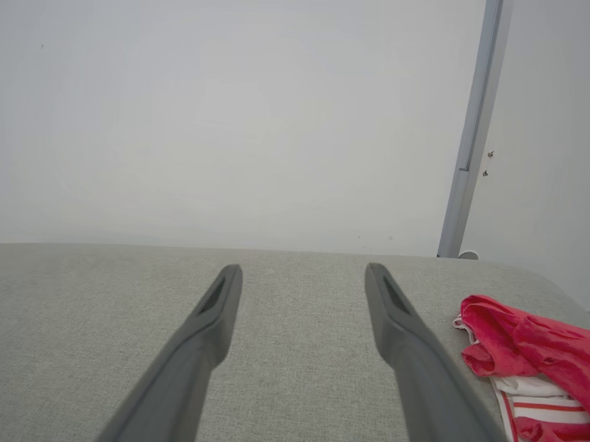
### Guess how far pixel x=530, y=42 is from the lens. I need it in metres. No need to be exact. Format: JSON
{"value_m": 0.51}

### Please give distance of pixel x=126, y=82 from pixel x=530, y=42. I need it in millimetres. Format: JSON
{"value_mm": 730}

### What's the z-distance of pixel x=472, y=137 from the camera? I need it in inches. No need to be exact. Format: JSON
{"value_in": 22}

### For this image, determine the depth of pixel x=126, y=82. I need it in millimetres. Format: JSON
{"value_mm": 562}

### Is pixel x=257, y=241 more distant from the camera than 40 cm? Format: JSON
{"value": true}

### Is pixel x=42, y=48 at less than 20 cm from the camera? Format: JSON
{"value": false}

